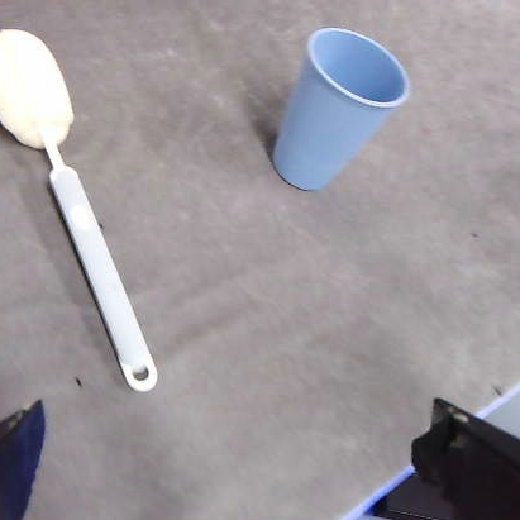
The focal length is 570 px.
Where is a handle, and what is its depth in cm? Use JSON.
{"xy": [130, 347], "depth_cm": 35.4}
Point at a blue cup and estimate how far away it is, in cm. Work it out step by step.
Position in the image: (330, 129)
Edges: (289, 98), (379, 127)
Size in the image = sqrt((379 - 289)^2 + (127 - 98)^2) = 95 px
Physical size: about 7.2 cm
Depth = focal length * physical size / size in the image = 570 * 7.2 / 95 = 43.2 cm
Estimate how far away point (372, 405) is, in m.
0.407
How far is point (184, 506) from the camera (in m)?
0.330
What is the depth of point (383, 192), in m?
0.530
